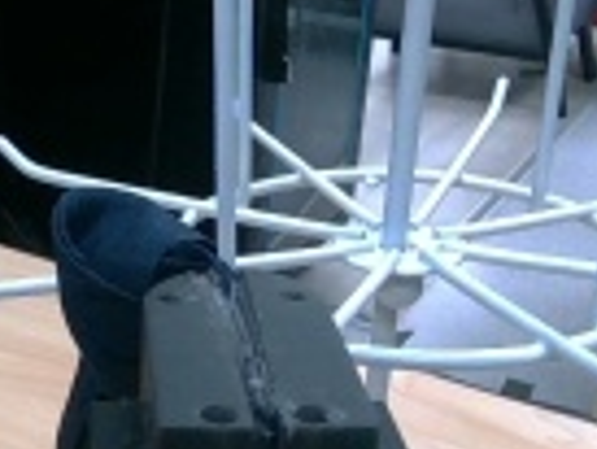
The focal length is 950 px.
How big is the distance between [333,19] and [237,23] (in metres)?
1.714

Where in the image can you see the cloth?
(119, 281)

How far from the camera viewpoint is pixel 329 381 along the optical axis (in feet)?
0.282

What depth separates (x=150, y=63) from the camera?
1.385 m

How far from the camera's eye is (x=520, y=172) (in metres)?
2.780

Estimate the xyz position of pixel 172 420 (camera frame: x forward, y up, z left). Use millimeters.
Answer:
(77, -16, 11)

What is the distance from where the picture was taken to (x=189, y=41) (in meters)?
1.412

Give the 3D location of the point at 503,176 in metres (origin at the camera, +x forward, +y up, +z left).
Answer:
(2.749, 0.125, -0.549)

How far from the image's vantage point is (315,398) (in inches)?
3.26

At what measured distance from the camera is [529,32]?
326.8 cm

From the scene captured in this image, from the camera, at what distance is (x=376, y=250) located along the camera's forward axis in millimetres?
208

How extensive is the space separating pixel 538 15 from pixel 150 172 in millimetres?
2121

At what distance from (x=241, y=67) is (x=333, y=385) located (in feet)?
0.299

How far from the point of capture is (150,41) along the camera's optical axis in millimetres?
1370

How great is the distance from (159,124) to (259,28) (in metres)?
0.241
